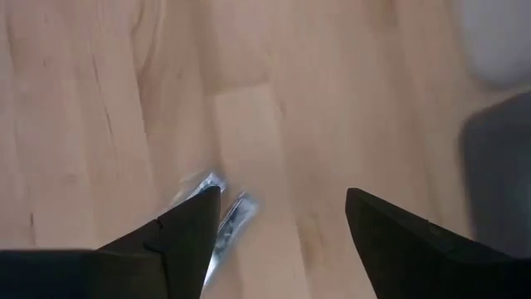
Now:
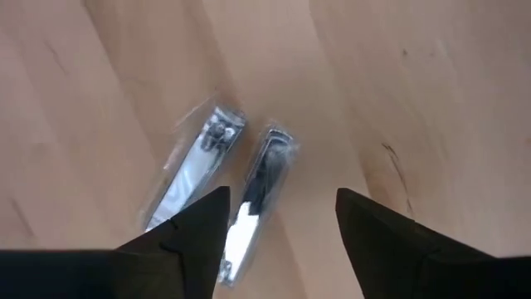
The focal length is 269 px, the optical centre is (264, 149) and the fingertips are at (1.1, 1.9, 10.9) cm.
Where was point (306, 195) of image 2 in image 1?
[259, 241]
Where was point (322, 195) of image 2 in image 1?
[270, 243]
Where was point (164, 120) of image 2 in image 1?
[172, 177]
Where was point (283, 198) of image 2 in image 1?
[244, 242]
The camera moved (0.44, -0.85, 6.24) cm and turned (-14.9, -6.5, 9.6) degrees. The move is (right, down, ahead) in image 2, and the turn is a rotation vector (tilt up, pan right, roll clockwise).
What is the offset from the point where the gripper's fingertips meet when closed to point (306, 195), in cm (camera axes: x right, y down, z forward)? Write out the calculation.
Same point in image 1: (259, 241)
Lens distortion: small
Without the rotation = (259, 241) rotated by (14.9, 6.5, -9.6) degrees = (298, 165)
Parallax in y = 165 - 195 = -30 px
Pixels from centre = 165 - 149 = 16 px
Depth = (focal length × move down - pixels from centre × move ahead) / parallax = (269 × (-0.85) - 16 × 6.24) / (-30) = (-228.65 - 99.84) / (-30) = -328.49 / (-30) = 10.9 cm
Right of the camera = (x - centre x) × depth / focal length = (306 - 264) × 10.9 / 269 = 1.7 cm
Down from the camera = (y - centre y) × depth / focal length = (195 - 149) × 10.9 / 269 = 1.9 cm
From the fingertips = (right, down, depth) - fingertips = (1.7, 1.9, 10.9) - (1.1, 1.9, 10.9) = (0.6, 0.0, 0.0) cm
Between the fingers? yes
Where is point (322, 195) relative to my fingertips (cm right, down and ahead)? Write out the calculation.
Same point in image 1: (270, 243)
Lens distortion: small
Without the rotation = (270, 243) rotated by (14.9, 6.5, -9.6) degrees = (309, 166)
Parallax in y = 166 - 195 = -29 px
Pixels from centre = 166 - 149 = 17 px
Depth = (focal length × move down - pixels from centre × move ahead) / parallax = (269 × (-0.85) - 17 × 6.24) / (-29) = (-228.65 - 106.08) / (-29) = -334.73 / (-29) = 11.5 cm
Right of the camera = (x - centre x) × depth / focal length = (322 - 264) × 11.5 / 269 = 2.5 cm
Down from the camera = (y - centre y) × depth / focal length = (195 - 149) × 11.5 / 269 = 2.0 cm
From the fingertips = (right, down, depth) - fingertips = (2.5, 2.0, 11.5) - (1.1, 1.9, 10.9) = (1.4, 0.1, 0.6) cm
Between the fingers? maybe
